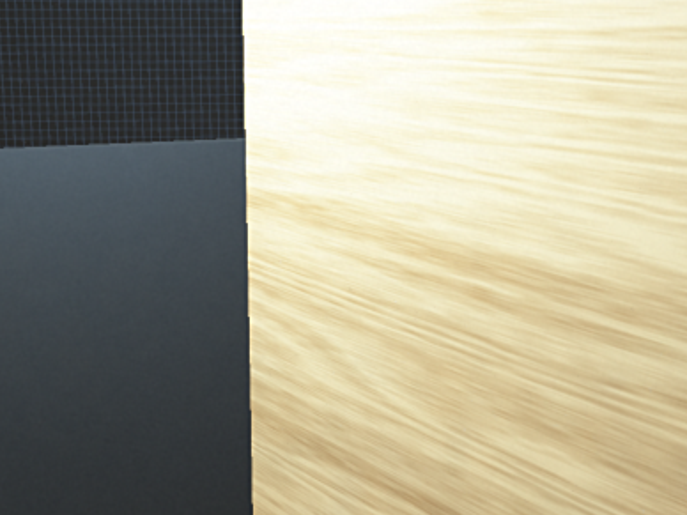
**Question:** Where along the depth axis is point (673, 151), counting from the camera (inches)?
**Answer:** 15.1in

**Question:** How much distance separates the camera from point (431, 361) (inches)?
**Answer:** 20.2in

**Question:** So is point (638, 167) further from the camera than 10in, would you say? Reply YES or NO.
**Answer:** YES

